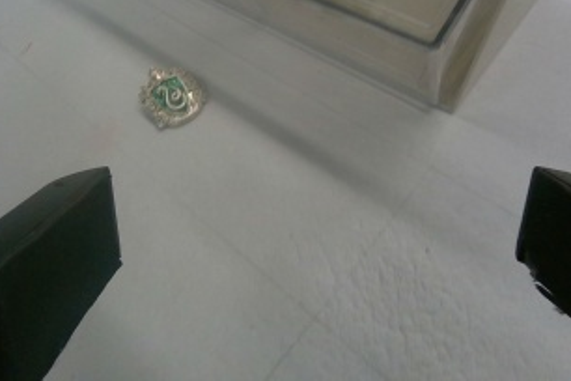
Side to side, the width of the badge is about 3.6 cm.
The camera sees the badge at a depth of 23.1 cm.
